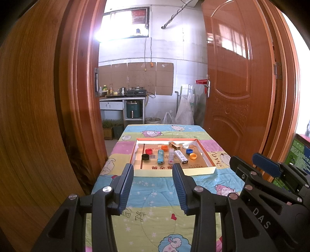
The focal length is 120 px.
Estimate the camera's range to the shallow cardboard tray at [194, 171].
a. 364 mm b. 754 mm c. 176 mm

a. 364 mm

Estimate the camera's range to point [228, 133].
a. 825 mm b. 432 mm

a. 825 mm

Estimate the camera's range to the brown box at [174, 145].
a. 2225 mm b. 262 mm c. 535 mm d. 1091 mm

c. 535 mm

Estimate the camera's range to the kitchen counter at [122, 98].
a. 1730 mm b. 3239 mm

a. 1730 mm

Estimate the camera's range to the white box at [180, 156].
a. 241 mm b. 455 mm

b. 455 mm

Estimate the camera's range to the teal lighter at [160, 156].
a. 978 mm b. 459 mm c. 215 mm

b. 459 mm

